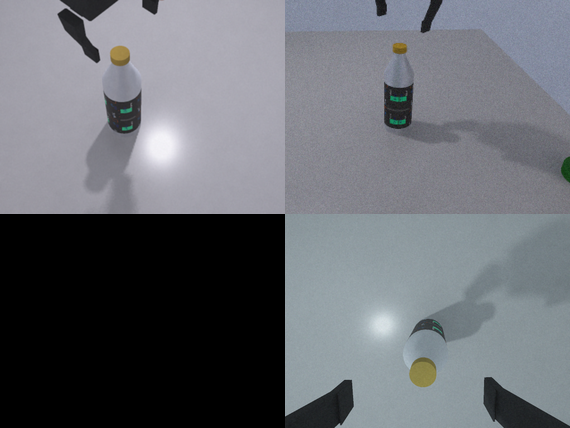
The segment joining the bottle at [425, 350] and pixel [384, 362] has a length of 22.5cm.
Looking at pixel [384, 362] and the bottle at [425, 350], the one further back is pixel [384, 362].
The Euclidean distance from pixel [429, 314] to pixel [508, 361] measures 20.7cm.
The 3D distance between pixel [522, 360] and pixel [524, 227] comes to 28.0cm.
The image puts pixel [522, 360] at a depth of 40.5cm.
